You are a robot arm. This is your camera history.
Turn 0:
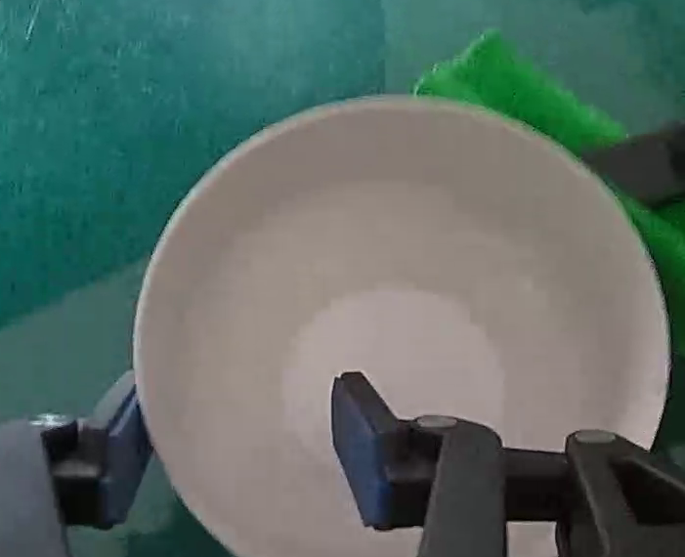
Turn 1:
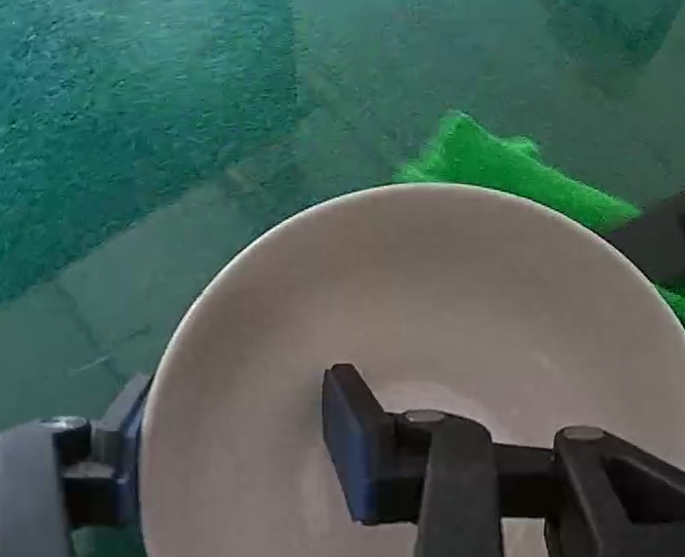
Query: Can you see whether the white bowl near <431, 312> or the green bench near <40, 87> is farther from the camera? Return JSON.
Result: {"answer": "green bench"}
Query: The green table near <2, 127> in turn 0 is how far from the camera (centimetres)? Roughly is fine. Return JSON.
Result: {"answer_cm": 23}
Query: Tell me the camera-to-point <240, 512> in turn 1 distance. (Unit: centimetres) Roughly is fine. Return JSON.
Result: {"answer_cm": 12}
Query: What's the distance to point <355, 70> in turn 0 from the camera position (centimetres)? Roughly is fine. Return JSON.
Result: {"answer_cm": 24}
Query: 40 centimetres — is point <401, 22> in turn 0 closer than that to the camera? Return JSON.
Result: {"answer": true}
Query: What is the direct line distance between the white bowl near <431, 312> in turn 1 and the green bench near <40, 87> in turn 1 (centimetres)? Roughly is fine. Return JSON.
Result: {"answer_cm": 15}
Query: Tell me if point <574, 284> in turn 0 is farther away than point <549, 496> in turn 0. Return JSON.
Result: {"answer": true}
